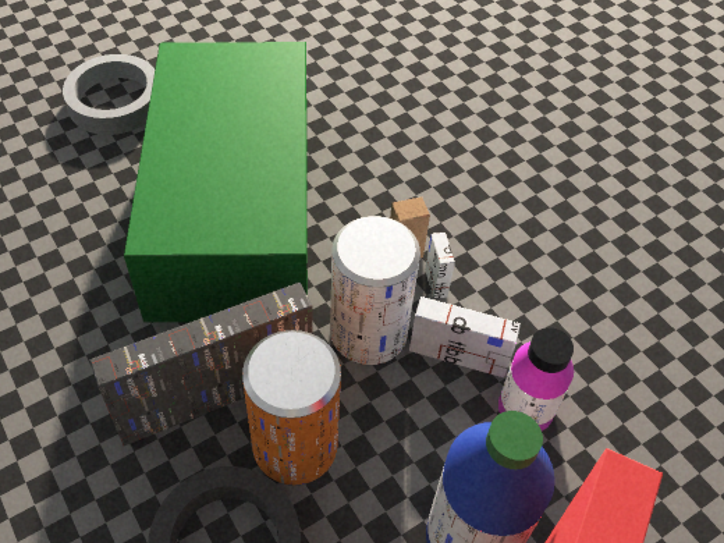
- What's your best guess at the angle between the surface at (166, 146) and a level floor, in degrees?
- 0 deg.
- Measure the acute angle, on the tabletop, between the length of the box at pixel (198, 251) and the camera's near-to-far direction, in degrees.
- 6 deg.
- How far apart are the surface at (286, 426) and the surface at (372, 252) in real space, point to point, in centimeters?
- 14.5 centimeters.
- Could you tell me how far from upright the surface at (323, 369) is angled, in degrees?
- 90 deg.
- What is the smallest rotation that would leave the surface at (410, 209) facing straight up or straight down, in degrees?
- 0 deg.
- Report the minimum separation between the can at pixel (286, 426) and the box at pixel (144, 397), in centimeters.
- 2.2 centimeters.
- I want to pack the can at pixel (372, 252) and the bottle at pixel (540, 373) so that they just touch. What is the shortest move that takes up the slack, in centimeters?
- 8.7 centimeters.
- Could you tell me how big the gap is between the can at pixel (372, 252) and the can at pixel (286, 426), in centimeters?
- 5.3 centimeters.
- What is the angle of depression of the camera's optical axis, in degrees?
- 54 deg.
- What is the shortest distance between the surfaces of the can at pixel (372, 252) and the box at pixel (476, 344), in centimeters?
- 0.4 centimeters.
